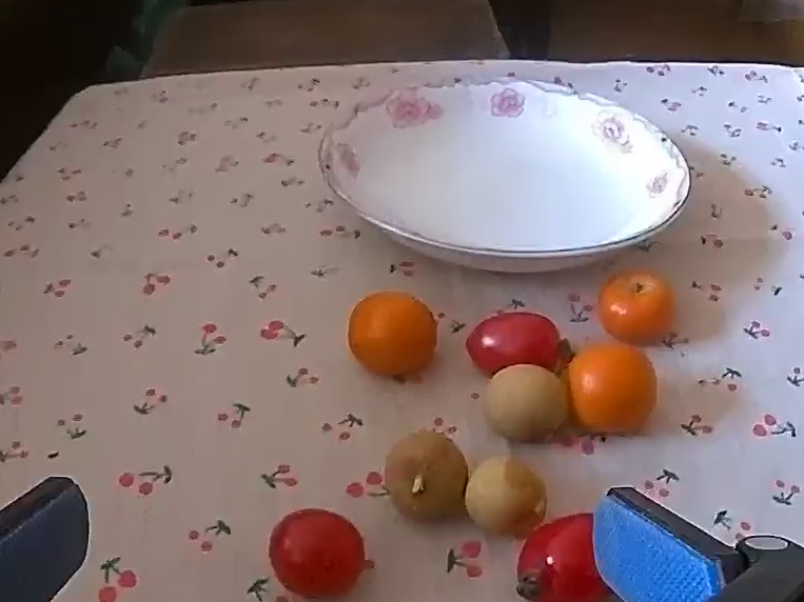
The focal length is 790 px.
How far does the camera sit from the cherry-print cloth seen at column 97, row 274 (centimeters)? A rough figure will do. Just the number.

37

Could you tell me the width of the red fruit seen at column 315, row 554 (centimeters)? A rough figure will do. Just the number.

3

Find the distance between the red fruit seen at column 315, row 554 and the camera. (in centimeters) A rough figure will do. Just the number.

23

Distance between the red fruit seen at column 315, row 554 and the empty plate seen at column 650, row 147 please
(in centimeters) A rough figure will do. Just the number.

29

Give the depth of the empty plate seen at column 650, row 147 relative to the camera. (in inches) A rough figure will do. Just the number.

16

